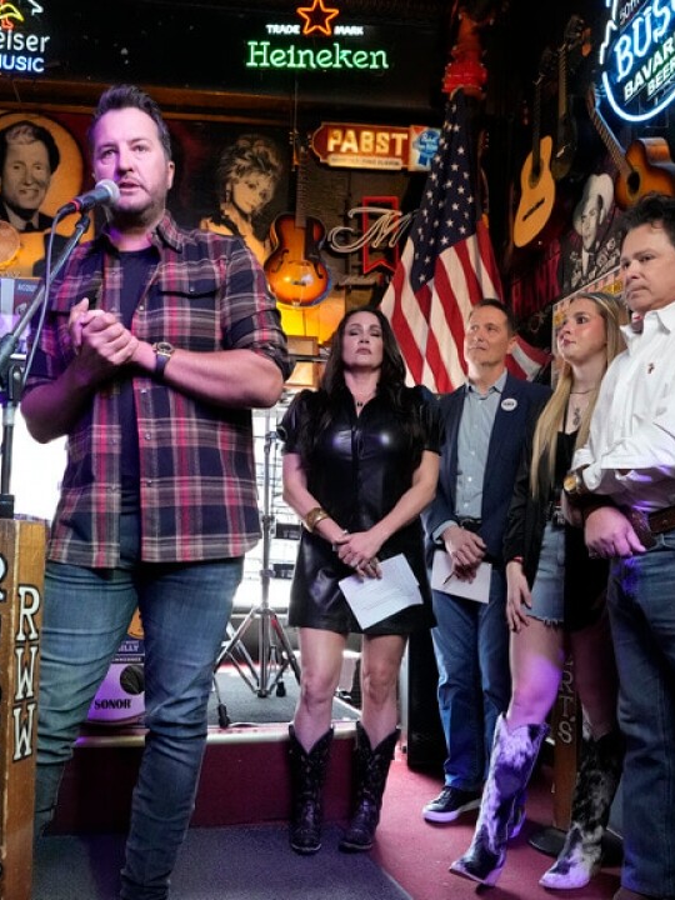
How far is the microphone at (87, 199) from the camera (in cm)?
183.5
